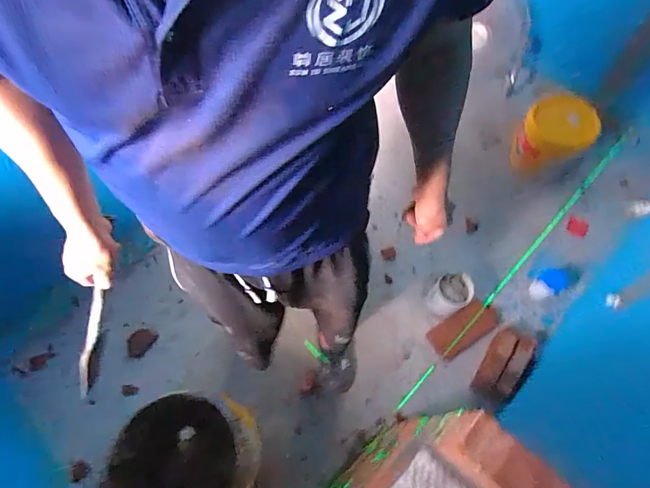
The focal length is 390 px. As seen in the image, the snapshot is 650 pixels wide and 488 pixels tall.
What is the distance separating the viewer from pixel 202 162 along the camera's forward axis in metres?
0.306

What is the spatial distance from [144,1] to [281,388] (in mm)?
1176

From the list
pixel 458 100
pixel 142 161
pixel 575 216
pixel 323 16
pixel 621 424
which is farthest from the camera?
pixel 575 216

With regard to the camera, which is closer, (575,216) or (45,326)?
(45,326)

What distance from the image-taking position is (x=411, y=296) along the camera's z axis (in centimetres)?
137.6

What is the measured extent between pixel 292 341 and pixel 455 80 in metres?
0.987

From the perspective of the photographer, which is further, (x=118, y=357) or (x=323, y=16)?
(x=118, y=357)

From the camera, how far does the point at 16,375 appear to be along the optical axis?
1.232 m

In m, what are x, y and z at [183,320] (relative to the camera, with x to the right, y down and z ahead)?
(-0.504, 0.273, 1.370)

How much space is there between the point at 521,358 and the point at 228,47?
4.102 feet

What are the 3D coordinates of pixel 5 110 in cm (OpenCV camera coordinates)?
(-33.5, -14.0, 40.4)

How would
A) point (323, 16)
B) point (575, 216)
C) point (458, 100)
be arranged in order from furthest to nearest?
point (575, 216)
point (458, 100)
point (323, 16)

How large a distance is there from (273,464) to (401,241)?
855 millimetres

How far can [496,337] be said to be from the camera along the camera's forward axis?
1245 mm

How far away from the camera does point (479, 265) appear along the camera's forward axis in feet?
4.623

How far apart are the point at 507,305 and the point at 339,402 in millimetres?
660

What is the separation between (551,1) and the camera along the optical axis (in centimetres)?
146.2

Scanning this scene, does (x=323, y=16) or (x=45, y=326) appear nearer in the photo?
(x=323, y=16)

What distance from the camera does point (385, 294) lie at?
4.579 ft

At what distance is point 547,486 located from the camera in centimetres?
33.5

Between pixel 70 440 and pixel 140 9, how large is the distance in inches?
55.51

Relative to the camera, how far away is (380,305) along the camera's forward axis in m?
1.377

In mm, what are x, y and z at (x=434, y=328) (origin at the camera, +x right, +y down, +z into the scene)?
(376, 290, 1321)
